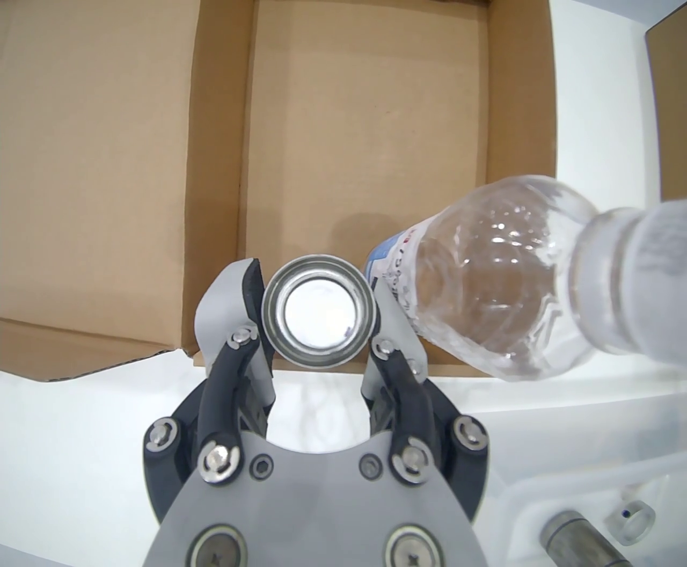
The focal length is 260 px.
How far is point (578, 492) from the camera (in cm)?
22.4
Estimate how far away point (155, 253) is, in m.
0.147
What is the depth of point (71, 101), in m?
0.155
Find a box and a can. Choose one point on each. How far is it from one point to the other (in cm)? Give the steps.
Box: at (173, 140), depth ≈ 14.3 cm
Can: at (318, 304), depth ≈ 10.3 cm
Gap in the image plane ≈ 12.4 cm
Depth gap = 14.3 - 10.3 = 4.0 cm
Straight-line distance = √(gap in the image plane² + depth gap²) = √(12.4² + 4.0²) = 13.0 cm
